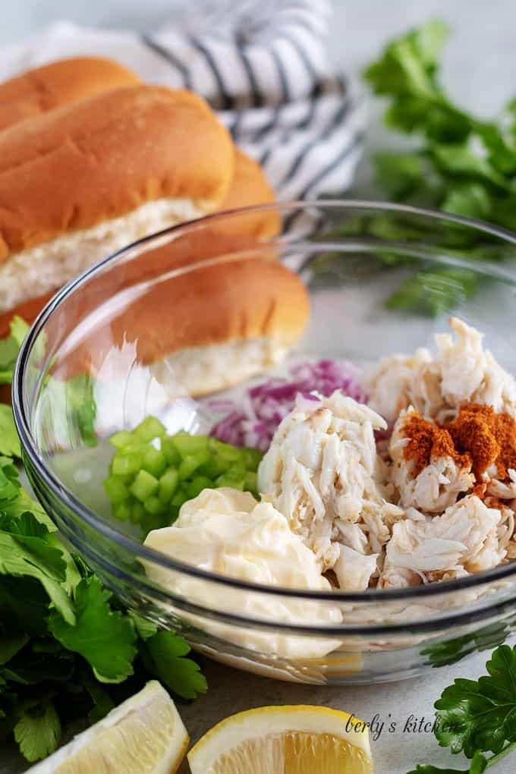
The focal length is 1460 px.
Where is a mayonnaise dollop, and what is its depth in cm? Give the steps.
Pixel: (245, 558)
Edge pixels: (180, 512), (335, 647)
Size in pixels = √((335 - 180)² + (647 - 512)²) = 206 px
Actual size ≈ 7.0 cm
Depth = focal length · actual size / size in pixels = 1460 · 7.0 / 206 = 49.6 cm
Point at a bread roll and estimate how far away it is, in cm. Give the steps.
Pixel: (190, 324)
Edge pixels: (51, 343), (309, 306)
Size in pixels = √((309 - 51)² + (343 - 306)²) = 261 px
Actual size ≈ 11.5 cm
Depth = focal length · actual size / size in pixels = 1460 · 11.5 / 261 = 64.3 cm
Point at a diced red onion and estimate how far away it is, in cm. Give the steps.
Pixel: (282, 400)
Edge pixels: (211, 434), (357, 366)
Size in pixels = √((357 - 211)² + (434 - 366)²) = 161 px
Actual size ≈ 6.9 cm
Depth = focal length · actual size / size in pixels = 1460 · 6.9 / 161 = 62.6 cm
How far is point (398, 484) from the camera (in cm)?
54.1
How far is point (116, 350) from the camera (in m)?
0.60
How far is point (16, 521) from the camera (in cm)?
51.4
